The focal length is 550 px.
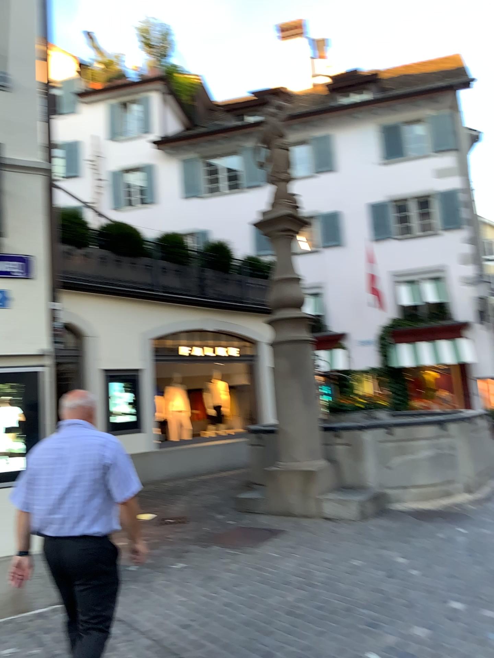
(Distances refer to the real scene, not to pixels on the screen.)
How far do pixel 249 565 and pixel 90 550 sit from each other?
230 cm

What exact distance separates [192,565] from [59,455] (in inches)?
97.9

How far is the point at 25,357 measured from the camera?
15.0 feet

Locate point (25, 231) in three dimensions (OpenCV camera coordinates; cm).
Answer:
(-190, -78, 472)

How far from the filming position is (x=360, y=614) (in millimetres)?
3668

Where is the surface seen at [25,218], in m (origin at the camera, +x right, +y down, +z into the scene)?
(-1.90, -0.90, 4.72)

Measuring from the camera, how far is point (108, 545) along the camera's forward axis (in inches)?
110

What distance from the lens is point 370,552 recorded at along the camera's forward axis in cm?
477

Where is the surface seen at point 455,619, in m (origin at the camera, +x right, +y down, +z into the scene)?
(1.36, 1.93, 3.54)

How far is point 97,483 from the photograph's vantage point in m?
2.78

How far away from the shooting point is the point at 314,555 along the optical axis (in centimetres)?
480

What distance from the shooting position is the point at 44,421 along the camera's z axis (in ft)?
15.4

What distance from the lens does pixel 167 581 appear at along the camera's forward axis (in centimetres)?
444

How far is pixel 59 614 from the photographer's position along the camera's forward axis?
402 cm
